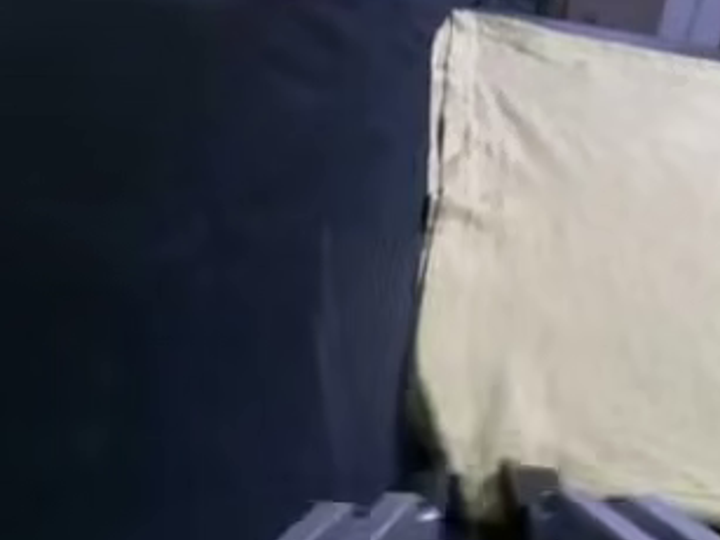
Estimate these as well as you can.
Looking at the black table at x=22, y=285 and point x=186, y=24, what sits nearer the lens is the black table at x=22, y=285.
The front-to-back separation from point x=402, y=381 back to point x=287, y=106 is 7.1 inches.
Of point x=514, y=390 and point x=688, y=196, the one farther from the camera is point x=688, y=196.
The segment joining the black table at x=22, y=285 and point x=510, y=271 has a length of 7.7 inches.
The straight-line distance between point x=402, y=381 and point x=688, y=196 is 8.7 inches.
